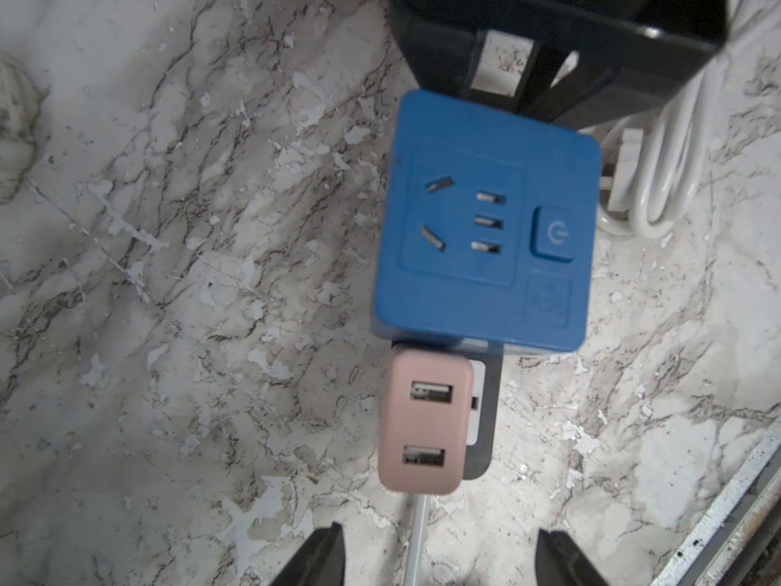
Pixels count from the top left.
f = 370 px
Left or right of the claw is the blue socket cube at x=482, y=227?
right
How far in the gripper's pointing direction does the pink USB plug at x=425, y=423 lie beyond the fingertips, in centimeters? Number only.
2.3
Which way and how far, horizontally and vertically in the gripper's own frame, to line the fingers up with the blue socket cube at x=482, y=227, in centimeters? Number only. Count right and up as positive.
(1.1, 6.8)
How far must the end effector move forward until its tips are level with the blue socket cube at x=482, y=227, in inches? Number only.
1.3
